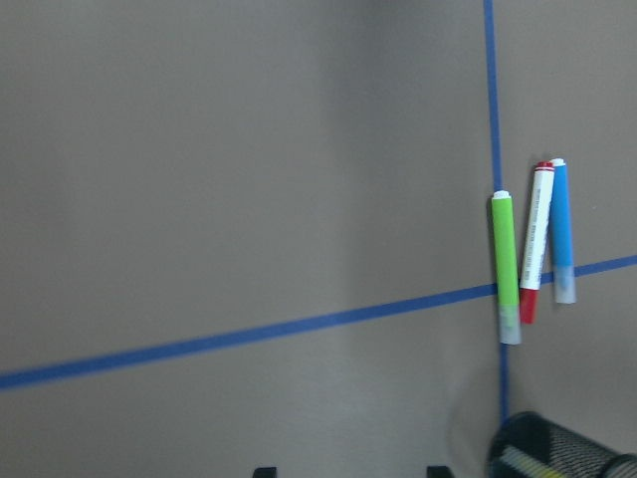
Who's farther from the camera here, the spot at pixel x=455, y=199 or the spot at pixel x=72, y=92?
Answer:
spot at pixel x=455, y=199
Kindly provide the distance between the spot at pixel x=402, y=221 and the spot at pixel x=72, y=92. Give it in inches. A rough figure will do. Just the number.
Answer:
9
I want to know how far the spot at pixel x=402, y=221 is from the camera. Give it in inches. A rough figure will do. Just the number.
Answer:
14
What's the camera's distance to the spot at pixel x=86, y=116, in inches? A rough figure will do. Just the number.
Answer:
10
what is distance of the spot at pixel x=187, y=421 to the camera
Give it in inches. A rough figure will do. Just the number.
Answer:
12
